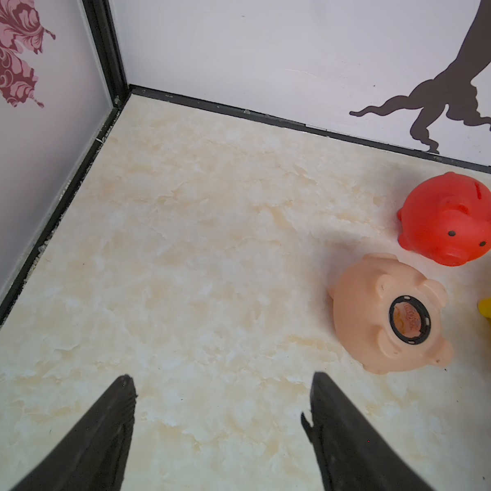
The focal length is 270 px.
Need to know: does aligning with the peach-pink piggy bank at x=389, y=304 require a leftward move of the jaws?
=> no
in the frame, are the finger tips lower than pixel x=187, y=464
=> no
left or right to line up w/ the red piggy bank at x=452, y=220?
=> right
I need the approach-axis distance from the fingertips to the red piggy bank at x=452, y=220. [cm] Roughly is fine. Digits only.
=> 25
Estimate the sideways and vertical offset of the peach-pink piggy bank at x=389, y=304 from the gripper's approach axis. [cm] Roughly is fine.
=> right by 17; down by 9
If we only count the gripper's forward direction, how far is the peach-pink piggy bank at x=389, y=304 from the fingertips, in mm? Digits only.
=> 153
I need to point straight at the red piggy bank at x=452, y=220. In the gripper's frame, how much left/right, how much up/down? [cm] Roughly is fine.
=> right by 29; down by 5
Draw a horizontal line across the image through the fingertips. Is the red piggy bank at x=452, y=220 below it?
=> no
